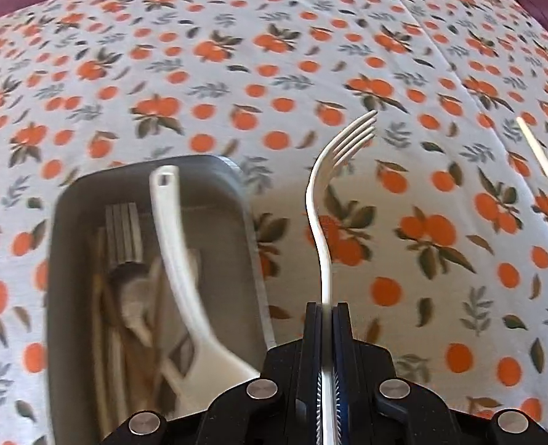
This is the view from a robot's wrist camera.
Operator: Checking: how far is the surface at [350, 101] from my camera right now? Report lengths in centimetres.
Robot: 33.4 centimetres
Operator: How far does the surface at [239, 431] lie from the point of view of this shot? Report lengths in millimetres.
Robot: 66 millimetres
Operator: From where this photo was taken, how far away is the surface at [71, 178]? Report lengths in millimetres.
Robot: 287 millimetres
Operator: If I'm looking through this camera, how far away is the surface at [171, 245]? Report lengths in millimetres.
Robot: 193 millimetres
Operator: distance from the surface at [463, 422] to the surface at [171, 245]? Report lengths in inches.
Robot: 6.3 inches
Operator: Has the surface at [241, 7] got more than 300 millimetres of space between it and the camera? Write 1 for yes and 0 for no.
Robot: 1
